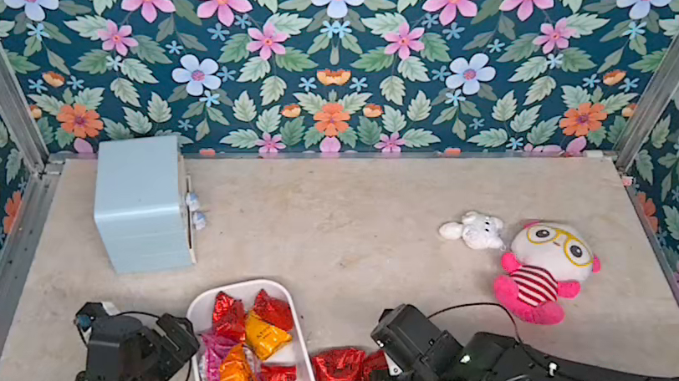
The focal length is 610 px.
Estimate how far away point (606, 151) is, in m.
1.25
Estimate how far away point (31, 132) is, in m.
1.20
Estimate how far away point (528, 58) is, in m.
1.10
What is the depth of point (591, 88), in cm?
114.4
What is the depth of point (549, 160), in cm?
123.4
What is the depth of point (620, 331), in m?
0.99
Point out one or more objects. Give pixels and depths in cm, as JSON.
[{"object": "yellow tea bag", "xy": [267, 341], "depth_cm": 92.1}, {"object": "white plastic storage box", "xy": [257, 373], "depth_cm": 89.5}, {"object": "orange tea bag", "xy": [235, 371], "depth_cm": 86.7}, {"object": "small white plush bunny", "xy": [477, 229], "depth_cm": 106.5}]
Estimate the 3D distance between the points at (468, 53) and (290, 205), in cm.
42.3
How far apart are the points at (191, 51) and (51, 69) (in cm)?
26.2
